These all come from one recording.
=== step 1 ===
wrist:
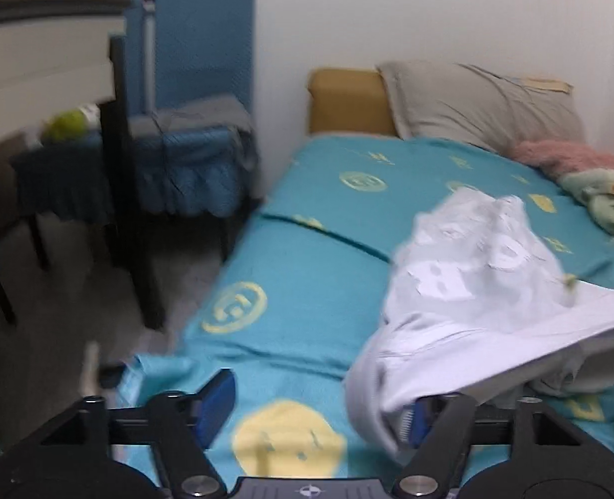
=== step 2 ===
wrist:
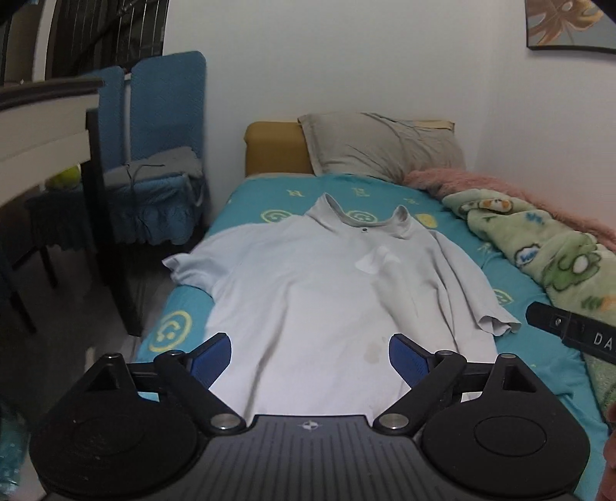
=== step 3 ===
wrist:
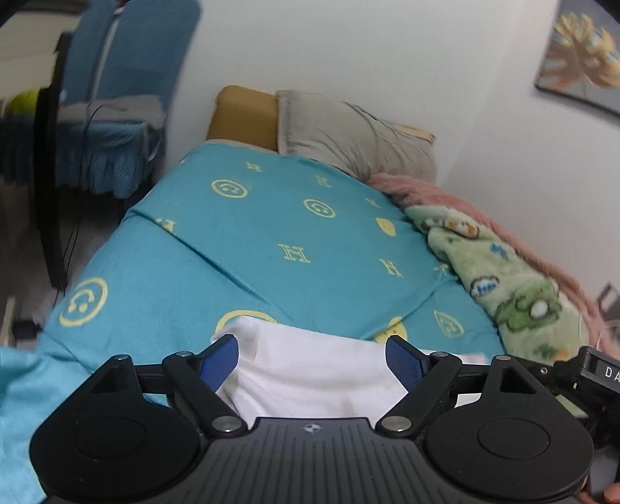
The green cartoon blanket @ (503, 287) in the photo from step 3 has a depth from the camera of 0.554 m.
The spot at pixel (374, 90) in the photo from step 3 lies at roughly 1.001 m from the camera.
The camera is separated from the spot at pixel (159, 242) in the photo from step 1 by 1.213 m.
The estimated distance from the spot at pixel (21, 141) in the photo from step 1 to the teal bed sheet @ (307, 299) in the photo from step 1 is 1.273 m.
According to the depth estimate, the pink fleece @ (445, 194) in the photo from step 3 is 0.814 m from the camera.
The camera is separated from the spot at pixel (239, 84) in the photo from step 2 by 0.994 m.
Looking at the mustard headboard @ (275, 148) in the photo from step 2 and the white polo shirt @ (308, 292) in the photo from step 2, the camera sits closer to the white polo shirt.
